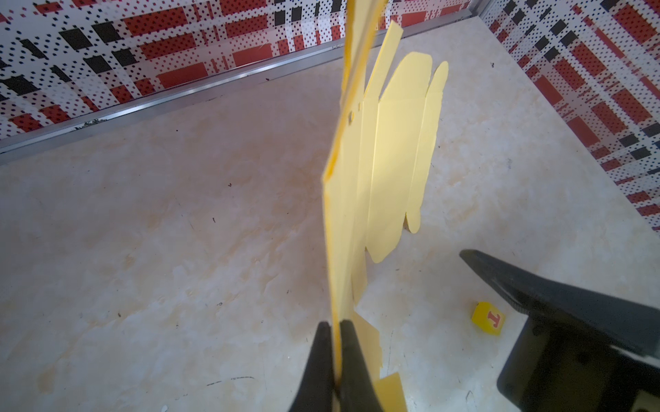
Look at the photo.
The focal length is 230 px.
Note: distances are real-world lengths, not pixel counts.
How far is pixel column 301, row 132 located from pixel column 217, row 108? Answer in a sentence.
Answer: The vector from pixel column 301, row 132 to pixel column 217, row 108 has a length of 12.7 centimeters.
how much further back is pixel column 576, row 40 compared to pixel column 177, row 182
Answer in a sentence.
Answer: Compared with pixel column 177, row 182, pixel column 576, row 40 is farther from the lens by 16.8 centimeters.
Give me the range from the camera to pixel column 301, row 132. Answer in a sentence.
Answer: Pixel column 301, row 132 appears at a camera distance of 35.8 centimeters.
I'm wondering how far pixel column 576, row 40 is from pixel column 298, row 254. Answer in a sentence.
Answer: The actual distance between pixel column 298, row 254 and pixel column 576, row 40 is close to 67.3 centimeters.
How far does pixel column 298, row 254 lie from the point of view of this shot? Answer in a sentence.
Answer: Measured from the camera, pixel column 298, row 254 is 30.3 centimeters away.
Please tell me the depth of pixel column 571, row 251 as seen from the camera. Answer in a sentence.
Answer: Pixel column 571, row 251 is at a depth of 38.8 centimeters.
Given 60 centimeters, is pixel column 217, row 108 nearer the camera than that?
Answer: Yes
